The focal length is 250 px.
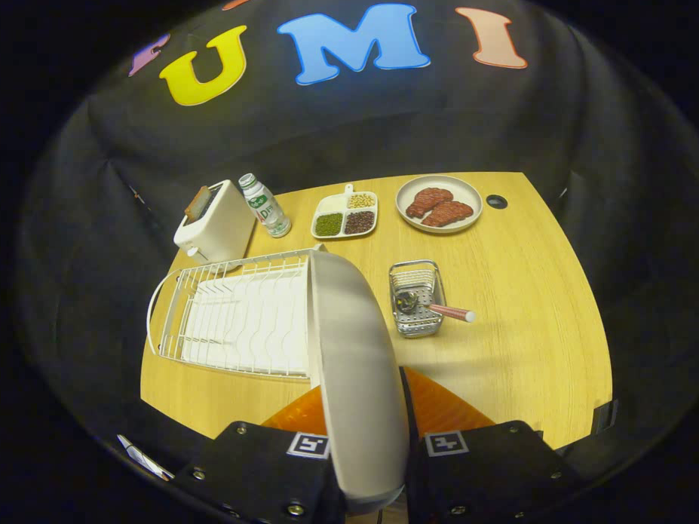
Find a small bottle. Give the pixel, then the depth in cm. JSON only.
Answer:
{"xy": [265, 204], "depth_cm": 52.2}

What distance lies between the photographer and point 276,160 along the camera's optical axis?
675 millimetres

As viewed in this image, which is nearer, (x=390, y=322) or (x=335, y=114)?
(x=390, y=322)

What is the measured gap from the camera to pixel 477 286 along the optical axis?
397mm

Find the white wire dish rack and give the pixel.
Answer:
(235, 317)

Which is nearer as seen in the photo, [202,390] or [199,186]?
[202,390]

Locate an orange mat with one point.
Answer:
[439,412]

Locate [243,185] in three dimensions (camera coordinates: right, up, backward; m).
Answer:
(-0.229, 0.188, -0.471)

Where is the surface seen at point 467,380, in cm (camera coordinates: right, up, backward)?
(17.3, -20.6, -30.3)

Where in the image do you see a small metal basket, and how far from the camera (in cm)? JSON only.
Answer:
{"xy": [415, 298], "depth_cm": 37.9}

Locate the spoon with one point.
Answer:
(446, 310)

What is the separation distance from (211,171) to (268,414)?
80.2 cm

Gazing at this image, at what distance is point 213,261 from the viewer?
52.2 centimetres

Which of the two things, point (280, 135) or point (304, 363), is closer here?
point (304, 363)

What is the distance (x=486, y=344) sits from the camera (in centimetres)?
32.9

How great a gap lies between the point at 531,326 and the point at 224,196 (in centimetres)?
71.4

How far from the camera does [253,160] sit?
0.67m

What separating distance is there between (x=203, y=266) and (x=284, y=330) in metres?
0.28

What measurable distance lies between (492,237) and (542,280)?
5.91 inches

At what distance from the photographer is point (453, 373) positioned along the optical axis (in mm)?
317

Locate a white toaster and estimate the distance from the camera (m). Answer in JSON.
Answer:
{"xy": [216, 222], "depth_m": 0.495}

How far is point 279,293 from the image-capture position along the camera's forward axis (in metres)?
0.49

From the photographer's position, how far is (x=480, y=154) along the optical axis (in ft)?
2.04
